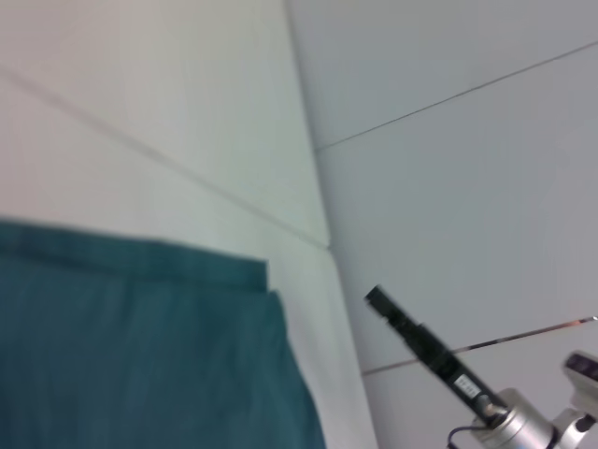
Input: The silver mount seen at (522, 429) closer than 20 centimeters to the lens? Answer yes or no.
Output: No
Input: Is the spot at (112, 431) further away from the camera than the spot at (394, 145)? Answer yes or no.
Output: No
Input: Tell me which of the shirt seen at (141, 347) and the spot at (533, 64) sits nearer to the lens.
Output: That's the shirt seen at (141, 347).
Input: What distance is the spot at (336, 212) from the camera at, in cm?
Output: I'd say 98.2 centimeters.
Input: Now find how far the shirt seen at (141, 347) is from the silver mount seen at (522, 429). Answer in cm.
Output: Around 37.1 centimeters.
